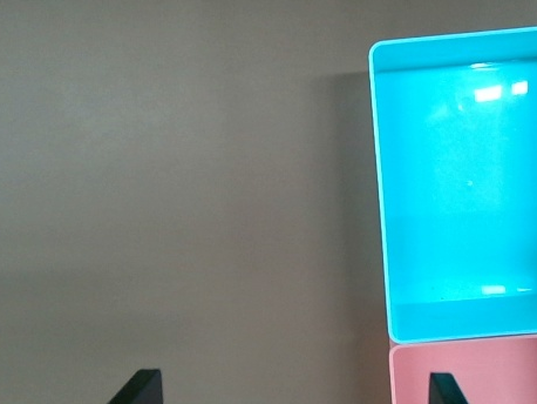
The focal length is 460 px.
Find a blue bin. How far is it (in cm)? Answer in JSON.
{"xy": [493, 119], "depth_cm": 56.3}
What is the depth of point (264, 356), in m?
0.609
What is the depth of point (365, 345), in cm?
60.3
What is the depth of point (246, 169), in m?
0.578
